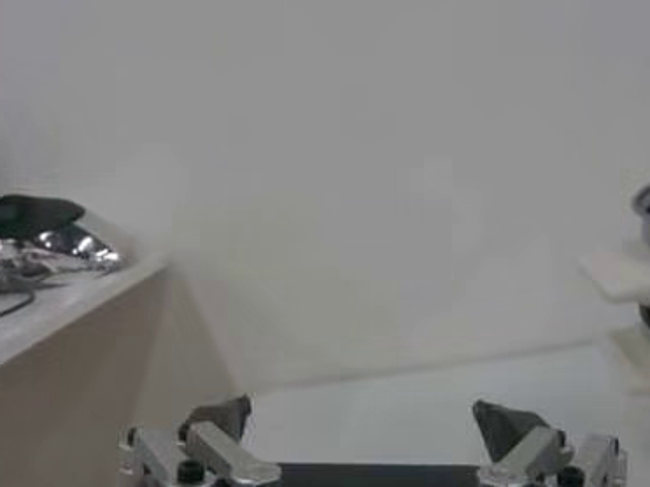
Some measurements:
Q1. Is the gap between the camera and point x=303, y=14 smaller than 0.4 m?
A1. nope

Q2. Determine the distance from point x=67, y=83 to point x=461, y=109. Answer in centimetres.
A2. 49.5 cm

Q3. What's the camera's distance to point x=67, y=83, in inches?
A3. 29.7 in

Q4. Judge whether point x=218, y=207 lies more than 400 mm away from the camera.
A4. yep

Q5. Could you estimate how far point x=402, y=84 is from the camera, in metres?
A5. 0.661 m

